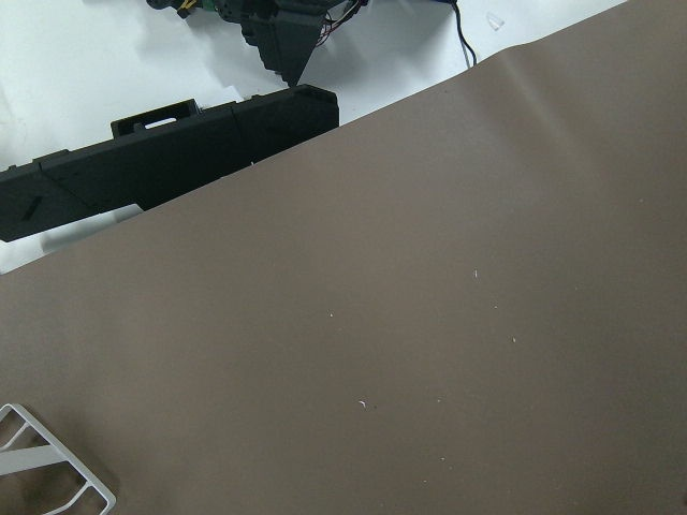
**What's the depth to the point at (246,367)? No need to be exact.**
462 millimetres

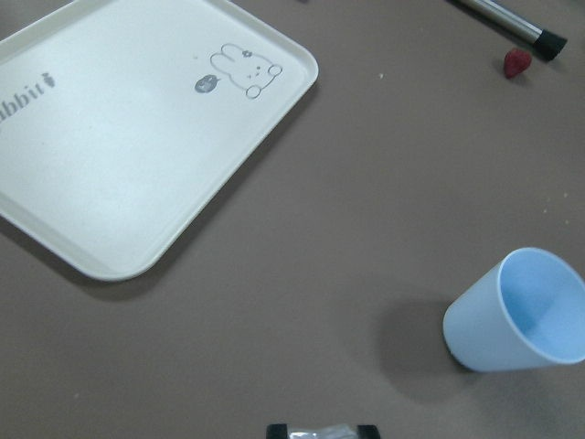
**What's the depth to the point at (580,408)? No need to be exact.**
340 millimetres

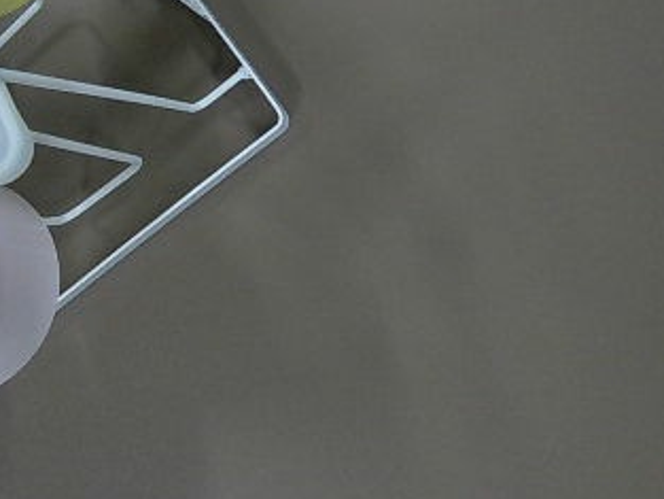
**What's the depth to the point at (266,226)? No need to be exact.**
399 millimetres

